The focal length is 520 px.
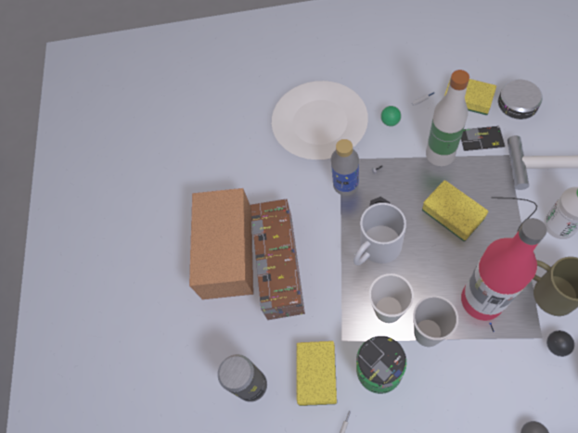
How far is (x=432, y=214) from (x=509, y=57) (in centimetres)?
45.0

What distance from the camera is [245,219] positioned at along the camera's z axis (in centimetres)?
94.2

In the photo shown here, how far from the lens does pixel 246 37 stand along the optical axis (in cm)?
123.0

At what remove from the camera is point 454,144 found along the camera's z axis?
0.949 m

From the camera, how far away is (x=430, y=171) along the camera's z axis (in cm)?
101.3

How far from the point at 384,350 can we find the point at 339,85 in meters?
0.597

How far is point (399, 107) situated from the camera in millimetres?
1092

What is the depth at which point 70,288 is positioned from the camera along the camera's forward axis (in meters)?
0.998

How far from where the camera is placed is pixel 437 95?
1094 millimetres

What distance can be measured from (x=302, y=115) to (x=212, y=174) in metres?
0.229

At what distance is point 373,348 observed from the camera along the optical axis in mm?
779

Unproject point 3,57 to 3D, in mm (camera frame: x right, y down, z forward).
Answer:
(-1242, -698, 2367)

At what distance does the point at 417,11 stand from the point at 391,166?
0.439 m

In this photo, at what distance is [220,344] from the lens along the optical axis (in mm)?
915

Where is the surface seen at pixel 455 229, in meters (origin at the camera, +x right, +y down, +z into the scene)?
(0.306, 0.024, 0.930)

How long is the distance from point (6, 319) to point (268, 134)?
125.6 cm

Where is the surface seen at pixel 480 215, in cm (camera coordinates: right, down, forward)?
(35.1, -0.2, 92.3)

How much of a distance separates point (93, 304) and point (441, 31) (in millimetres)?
942
